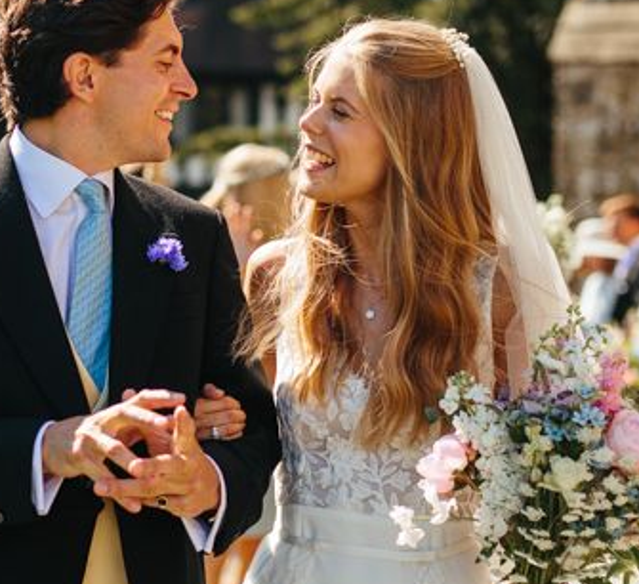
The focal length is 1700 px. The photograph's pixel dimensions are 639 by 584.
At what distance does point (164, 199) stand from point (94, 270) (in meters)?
0.23

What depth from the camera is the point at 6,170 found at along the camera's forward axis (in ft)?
10.1

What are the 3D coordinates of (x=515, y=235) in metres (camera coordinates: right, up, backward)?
(0.43, 0.12, -3.76)

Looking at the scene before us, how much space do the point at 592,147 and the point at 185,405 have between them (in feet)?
36.7

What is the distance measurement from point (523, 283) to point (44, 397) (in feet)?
4.08

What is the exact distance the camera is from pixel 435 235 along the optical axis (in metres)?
3.62

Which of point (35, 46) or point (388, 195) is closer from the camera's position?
point (35, 46)

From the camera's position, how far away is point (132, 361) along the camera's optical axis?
304cm

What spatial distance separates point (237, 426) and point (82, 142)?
1.96 ft

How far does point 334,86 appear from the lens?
362cm

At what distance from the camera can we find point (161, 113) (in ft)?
10.2

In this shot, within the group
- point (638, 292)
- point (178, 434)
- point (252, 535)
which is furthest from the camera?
point (638, 292)

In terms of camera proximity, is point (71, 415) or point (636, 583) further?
point (636, 583)

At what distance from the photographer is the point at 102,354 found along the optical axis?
122 inches

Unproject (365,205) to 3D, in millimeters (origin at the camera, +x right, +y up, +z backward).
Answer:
(101, 191, -3739)

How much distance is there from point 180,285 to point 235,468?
1.15 ft

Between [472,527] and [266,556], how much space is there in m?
0.46

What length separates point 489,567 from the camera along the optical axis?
3650 millimetres

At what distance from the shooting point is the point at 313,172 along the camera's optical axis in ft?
11.9

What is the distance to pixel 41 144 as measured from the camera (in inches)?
122

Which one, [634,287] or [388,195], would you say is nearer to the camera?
[388,195]

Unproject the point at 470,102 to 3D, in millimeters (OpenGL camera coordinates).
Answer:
(329, 414, -3705)

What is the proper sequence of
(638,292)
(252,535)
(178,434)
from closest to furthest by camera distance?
(178,434)
(252,535)
(638,292)
